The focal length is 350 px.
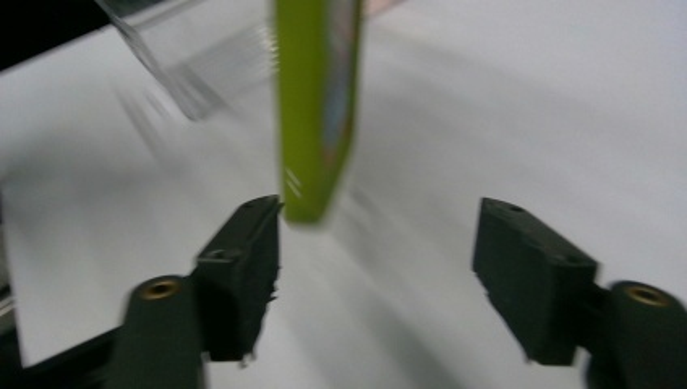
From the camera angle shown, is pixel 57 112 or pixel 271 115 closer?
pixel 271 115

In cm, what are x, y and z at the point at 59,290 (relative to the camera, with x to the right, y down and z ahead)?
(-15.4, 5.2, 19.0)

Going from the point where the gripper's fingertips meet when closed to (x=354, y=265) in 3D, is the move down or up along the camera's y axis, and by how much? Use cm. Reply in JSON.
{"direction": "down", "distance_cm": 2.4}

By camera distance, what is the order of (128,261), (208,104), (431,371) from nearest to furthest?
(431,371)
(128,261)
(208,104)

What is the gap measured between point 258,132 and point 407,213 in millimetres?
120

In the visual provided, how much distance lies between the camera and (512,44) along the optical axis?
0.24m

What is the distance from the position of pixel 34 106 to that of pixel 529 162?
1.354 feet

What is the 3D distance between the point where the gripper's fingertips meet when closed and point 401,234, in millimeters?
62

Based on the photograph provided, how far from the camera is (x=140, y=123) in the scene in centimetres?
27.1

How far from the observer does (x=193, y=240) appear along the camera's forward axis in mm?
192

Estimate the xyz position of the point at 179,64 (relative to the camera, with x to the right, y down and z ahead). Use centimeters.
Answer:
(-11.4, -9.2, 24.3)

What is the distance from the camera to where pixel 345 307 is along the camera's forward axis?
0.504 ft

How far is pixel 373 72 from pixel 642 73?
0.16 metres

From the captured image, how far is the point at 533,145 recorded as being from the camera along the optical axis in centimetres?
18.7

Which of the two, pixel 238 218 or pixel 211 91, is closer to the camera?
pixel 238 218

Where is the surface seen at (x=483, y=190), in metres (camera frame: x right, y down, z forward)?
(0.071, -0.003, 0.176)

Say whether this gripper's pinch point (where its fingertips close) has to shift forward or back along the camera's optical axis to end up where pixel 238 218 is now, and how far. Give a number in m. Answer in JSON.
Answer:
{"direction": "back", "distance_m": 0.025}

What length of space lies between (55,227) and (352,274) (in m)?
0.20

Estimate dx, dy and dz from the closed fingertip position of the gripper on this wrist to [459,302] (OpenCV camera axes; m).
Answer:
(0.040, 0.036, 0.033)

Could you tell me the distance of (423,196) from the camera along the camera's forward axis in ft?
0.59

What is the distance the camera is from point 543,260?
0.223ft

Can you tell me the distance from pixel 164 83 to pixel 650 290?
0.27 m

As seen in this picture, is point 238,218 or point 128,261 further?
point 128,261

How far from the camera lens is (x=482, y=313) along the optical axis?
141 mm

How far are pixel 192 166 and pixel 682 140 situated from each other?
0.892 ft

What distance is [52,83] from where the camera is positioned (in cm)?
34.4

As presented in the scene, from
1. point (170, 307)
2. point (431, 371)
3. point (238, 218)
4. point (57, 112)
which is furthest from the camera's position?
point (57, 112)
